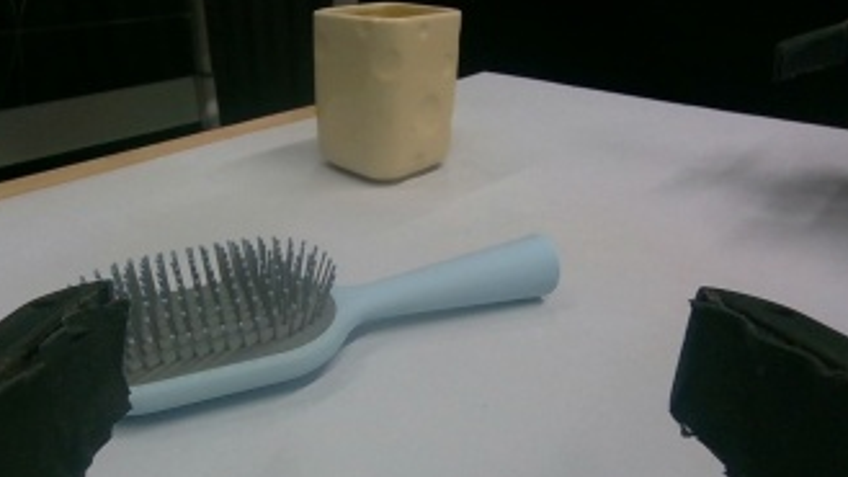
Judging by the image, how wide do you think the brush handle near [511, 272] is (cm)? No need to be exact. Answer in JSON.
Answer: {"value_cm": 2}
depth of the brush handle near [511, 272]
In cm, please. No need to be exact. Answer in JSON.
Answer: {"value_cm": 26}
